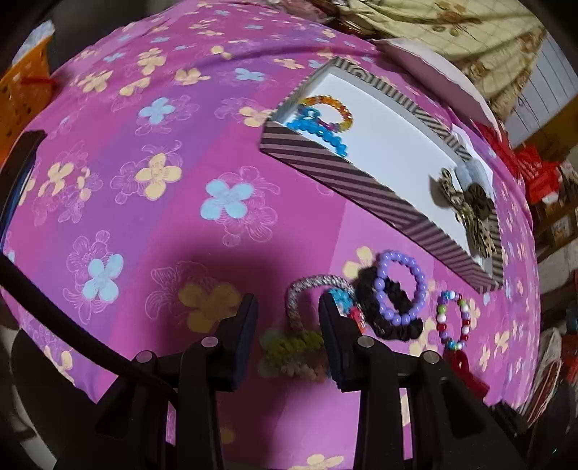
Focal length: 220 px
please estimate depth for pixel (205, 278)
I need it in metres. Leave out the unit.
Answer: 0.137
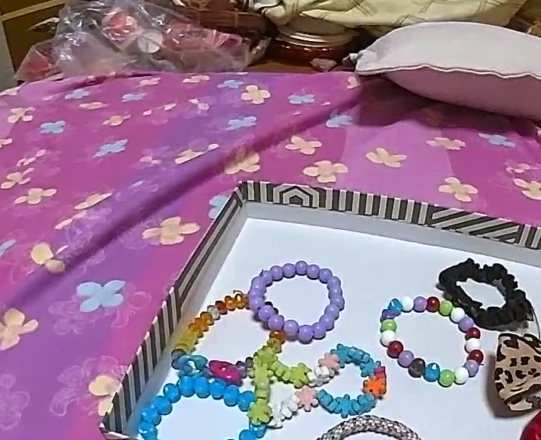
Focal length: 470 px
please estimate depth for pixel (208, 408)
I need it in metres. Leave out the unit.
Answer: 0.241
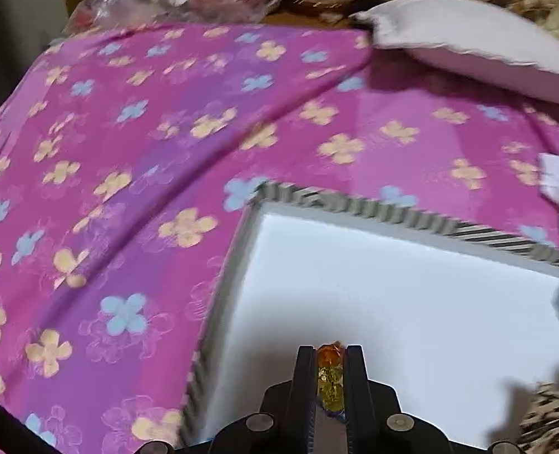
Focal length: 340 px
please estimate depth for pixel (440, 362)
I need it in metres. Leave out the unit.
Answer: 0.196
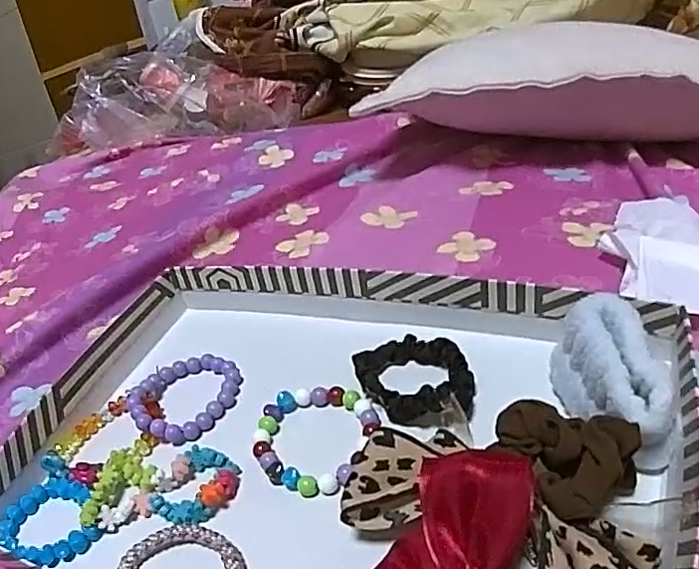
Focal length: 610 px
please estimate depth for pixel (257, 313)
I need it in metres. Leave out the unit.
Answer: 0.407
